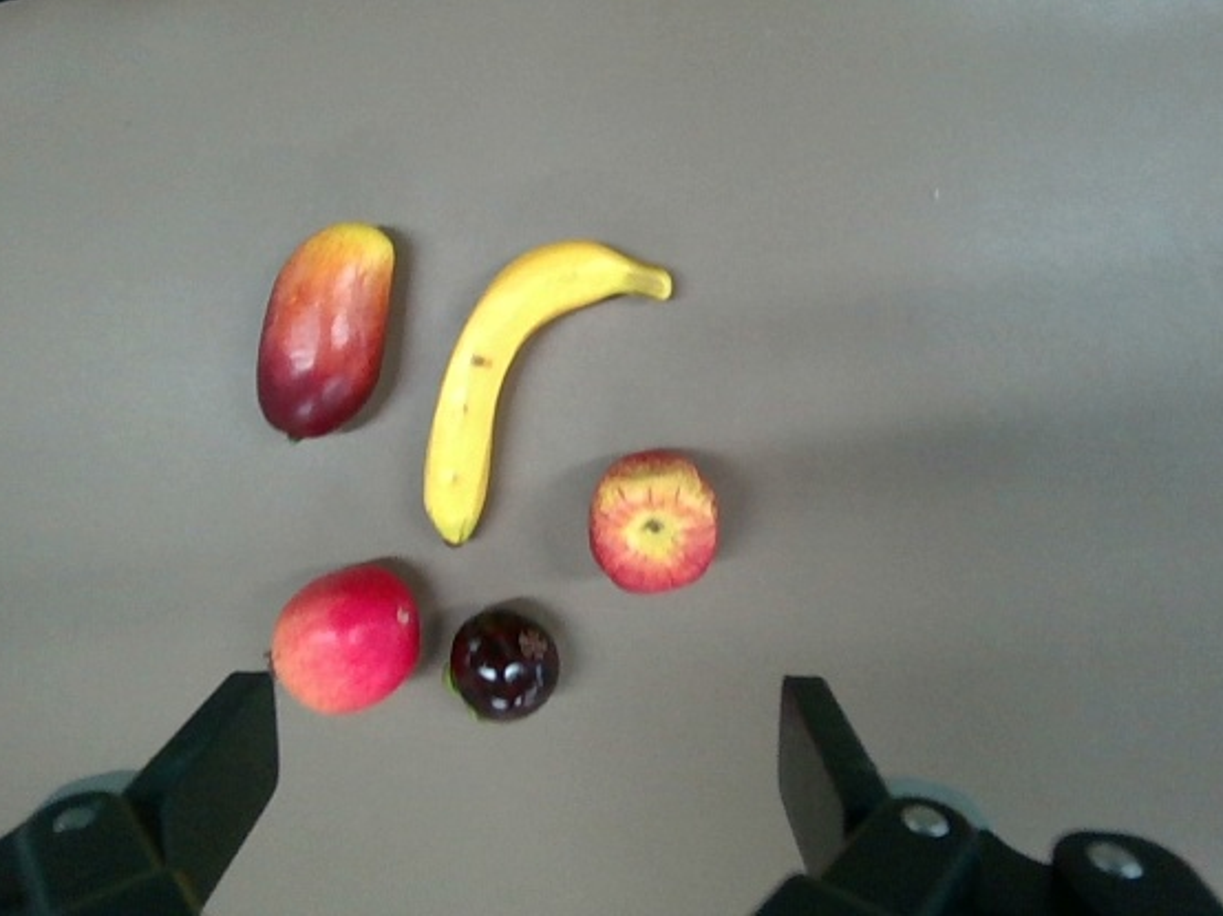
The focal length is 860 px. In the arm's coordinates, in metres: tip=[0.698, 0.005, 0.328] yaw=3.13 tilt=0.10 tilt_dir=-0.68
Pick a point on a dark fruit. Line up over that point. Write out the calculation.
Dark fruit: pixel (502, 667)
Spot straight below the gripper: (602, 503)
Error right in the picture ≈ -0.055 m
Error up in the picture ≈ -0.089 m
Picture right, in the arm's axes = (cos(yaw), sin(yaw)) = (cos(3.13), sin(3.13)) = (-1.000, 0.012)
Picture up, in the arm's axes = (-sin(yaw), cos(yaw)) = (-0.012, -1.000)
Move = error right × picture right + error up × picture up = -0.055 × (-1.000, 0.012) + (-0.089) × (-0.012, -1.000) = (0.056, 0.088) m
New position = tip + move = (0.698, 0.005) + (0.056, 0.088) = (0.754, 0.093) m
Length of the move = √(0.056² + 0.088²) = 0.104 m
Lined up already (within 0.02 m)? 0.104 ≥ 0.02, so no
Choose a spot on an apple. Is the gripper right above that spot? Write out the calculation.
Apple: pixel (654, 506)
Spot straight below the gripper: (602, 503)
Error right in the picture ≈ 0.027 m
Error up in the picture ≈ -0.002 m
Picture right, in the arm's axes = (cos(yaw), sin(yaw)) = (cos(3.13), sin(3.13)) = (-1.000, 0.012)
Picture up, in the arm's axes = (-sin(yaw), cos(yaw)) = (-0.012, -1.000)
Move = error right × picture right + error up × picture up = 0.027 × (-1.000, 0.012) + (-0.002) × (-0.012, -1.000) = (-0.027, 0.002) m
New position = tip + move = (0.698, 0.005) + (-0.027, 0.002) = (0.671, 0.007) m
Length of the move = √((-0.027)² + 0.002²) = 0.027 m
Lined up (within 0.02 m)? 0.027 ≥ 0.02, so no
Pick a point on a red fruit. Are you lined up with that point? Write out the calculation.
Red fruit: pixel (345, 645)
Spot straight below the gripper: (602, 503)
Error right in the picture ≈ -0.133 m
Error up in the picture ≈ -0.073 m
Picture right, in the arm's axes = (cos(yaw), sin(yaw)) = (cos(3.13), sin(3.13)) = (-1.000, 0.012)
Picture up, in the arm's axes = (-sin(yaw), cos(yaw)) = (-0.012, -1.000)
Move = error right × picture right + error up × picture up = -0.133 × (-1.000, 0.012) + (-0.073) × (-0.012, -1.000) = (0.134, 0.071) m
New position = tip + move = (0.698, 0.005) + (0.134, 0.071) = (0.832, 0.076) m
Length of the move = √(0.134² + 0.071²) = 0.152 m
Lined up (within 0.02 m)? 0.152 ≥ 0.02, so no
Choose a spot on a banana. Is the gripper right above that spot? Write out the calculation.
Banana: pixel (552, 281)
Spot straight below the gripper: (602, 503)
Error right in the picture ≈ -0.025 m
Error up in the picture ≈ 0.115 m
Picture right, in the arm's axes = (cos(yaw), sin(yaw)) = (cos(3.13), sin(3.13)) = (-1.000, 0.012)
Picture up, in the arm's axes = (-sin(yaw), cos(yaw)) = (-0.012, -1.000)
Move = error right × picture right + error up × picture up = -0.025 × (-1.000, 0.012) + 0.115 × (-0.012, -1.000) = (0.024, -0.115) m
New position = tip + move = (0.698, 0.005) + (0.024, -0.115) = (0.722, -0.110) m
Length of the move = √(0.024² + (-0.115)²) = 0.117 m
Lined up (within 0.02 m)? 0.117 ≥ 0.02, so no
